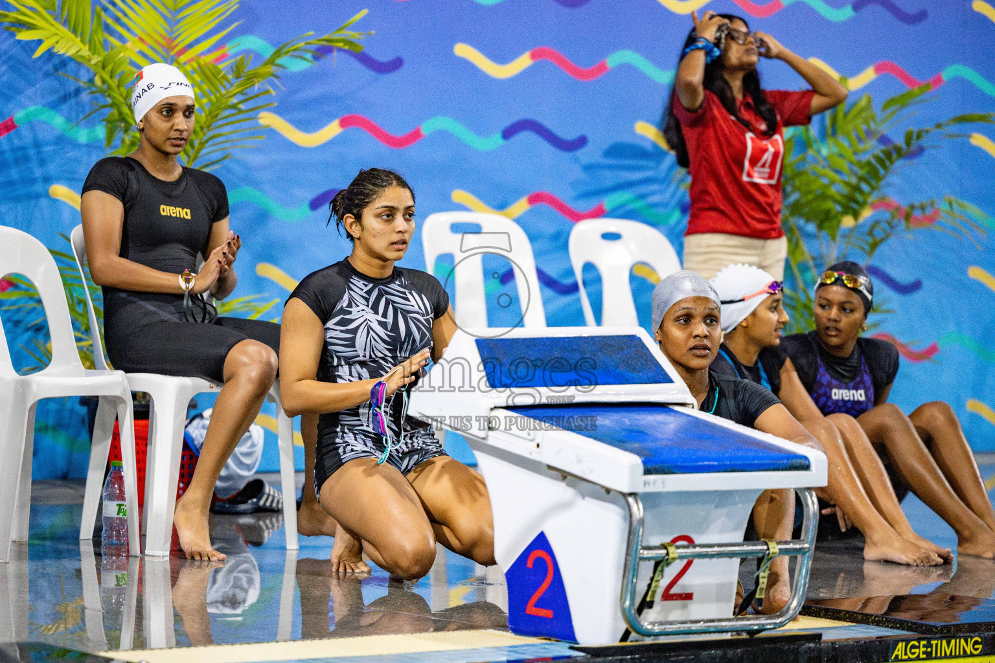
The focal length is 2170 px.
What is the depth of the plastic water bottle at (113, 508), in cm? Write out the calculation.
Edges: (115, 460), (115, 555)
Physical size ~ 35.4 cm
Size in pixels = 555 - 460 = 95 px
Depth = focal length * physical size / size in pixels = 2170 * 35.4 / 95 = 808.6 cm
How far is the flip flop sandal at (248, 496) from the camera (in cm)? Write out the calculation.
Edges: (211, 505), (282, 500)
Physical size ~ 33.1 cm
Size in pixels = sqrt((282 - 211)**2 + (505 - 500)**2) = 71 px
Depth = focal length * physical size / size in pixels = 2170 * 33.1 / 71 = 1011.6 cm
